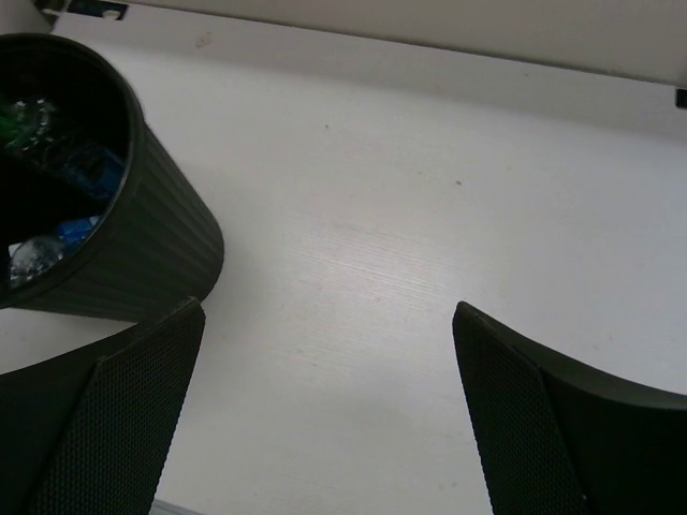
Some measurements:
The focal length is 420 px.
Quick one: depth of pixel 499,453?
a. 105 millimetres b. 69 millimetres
a
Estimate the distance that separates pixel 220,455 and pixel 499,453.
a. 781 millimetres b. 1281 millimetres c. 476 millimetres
c
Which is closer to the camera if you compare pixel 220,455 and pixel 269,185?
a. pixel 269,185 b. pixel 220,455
b
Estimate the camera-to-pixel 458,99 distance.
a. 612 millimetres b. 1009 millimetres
a
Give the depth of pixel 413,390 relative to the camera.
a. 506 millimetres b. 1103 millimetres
a
